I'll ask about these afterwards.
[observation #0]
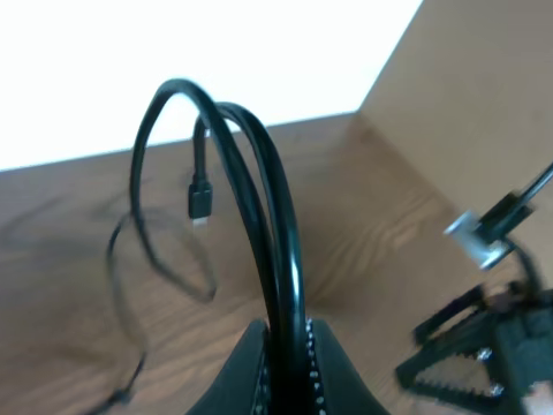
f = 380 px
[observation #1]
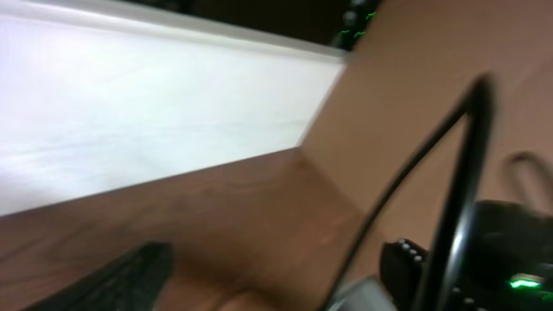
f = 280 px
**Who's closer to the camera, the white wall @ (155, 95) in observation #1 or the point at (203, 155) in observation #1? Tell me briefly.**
That would be the white wall @ (155, 95) in observation #1.

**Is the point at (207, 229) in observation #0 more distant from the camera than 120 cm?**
No

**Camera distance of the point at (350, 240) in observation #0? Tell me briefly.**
Roughly 65.0 cm.

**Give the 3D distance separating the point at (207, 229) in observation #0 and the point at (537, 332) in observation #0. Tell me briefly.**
My estimate is 42.3 cm.

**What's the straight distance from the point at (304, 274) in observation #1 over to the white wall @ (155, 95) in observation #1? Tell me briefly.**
Straight line: 51.4 cm.

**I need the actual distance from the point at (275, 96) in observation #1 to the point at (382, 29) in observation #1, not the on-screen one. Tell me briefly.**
Straight line: 36.7 cm.

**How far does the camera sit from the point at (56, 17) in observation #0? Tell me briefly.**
Around 39.8 cm.

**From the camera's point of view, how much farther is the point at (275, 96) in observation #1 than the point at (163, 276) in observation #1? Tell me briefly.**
68.4 cm, approximately.

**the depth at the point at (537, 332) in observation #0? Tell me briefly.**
The depth is 21.6 cm.

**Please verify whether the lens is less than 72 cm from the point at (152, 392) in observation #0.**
Yes

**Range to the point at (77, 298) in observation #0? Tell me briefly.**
Somewhere near 42.0 cm.

